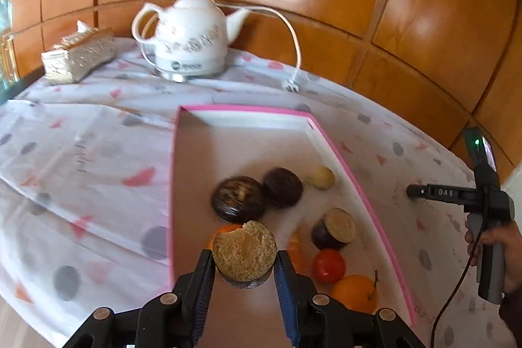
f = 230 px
When a scanner sweeps this picture from top to bottom, does it reach the small yellow fruit at (x=321, y=178) later than the orange at (x=355, y=291)?
no
Would pulling the orange at (x=355, y=291) to the right bring it closer to the centre of the photo?
no
